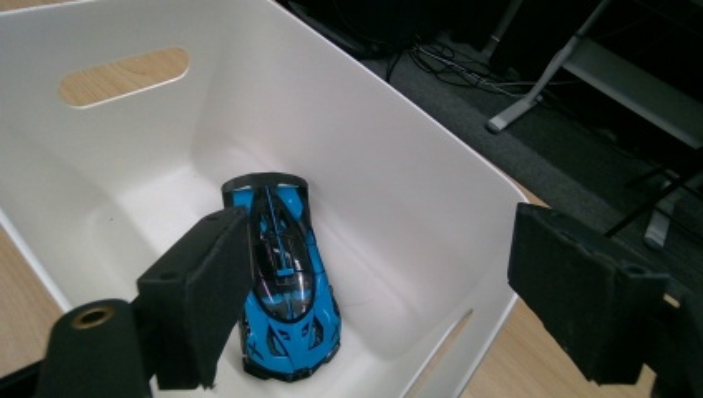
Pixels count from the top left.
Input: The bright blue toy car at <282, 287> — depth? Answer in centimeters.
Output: About 24.2cm
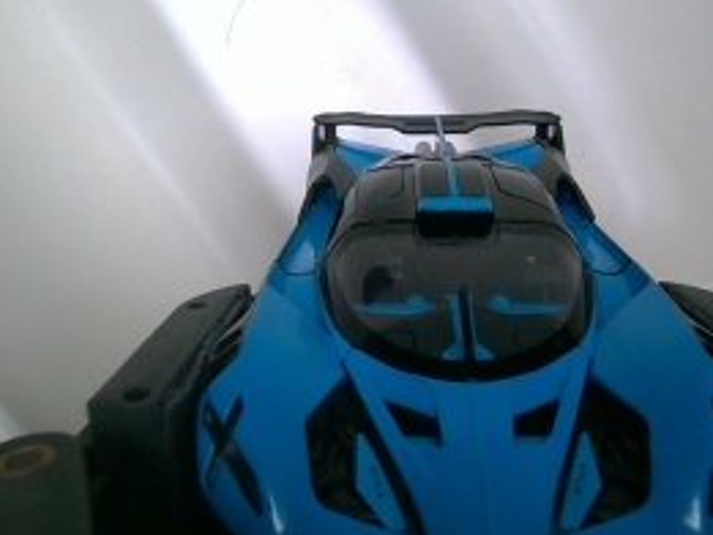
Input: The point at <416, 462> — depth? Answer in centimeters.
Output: About 6.1cm
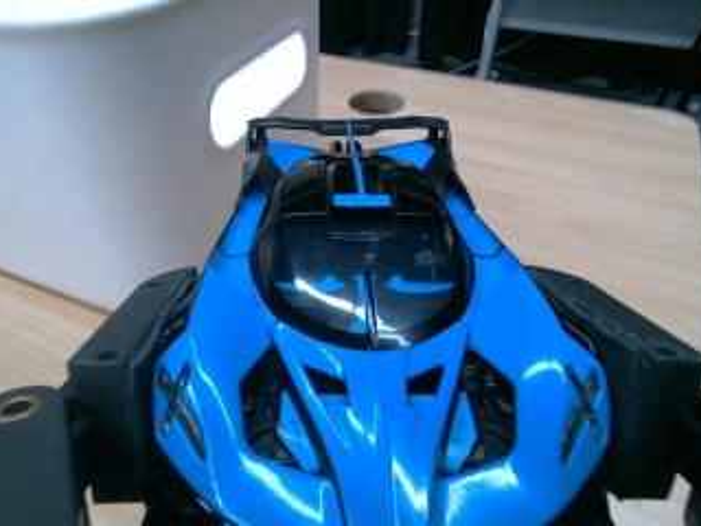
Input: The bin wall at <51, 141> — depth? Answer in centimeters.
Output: About 15.7cm
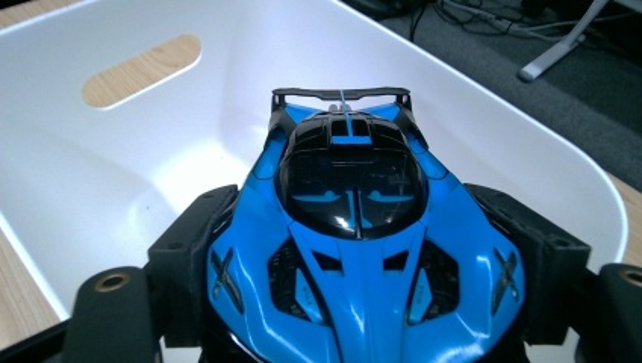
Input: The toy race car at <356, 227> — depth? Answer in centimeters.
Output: About 7.0cm
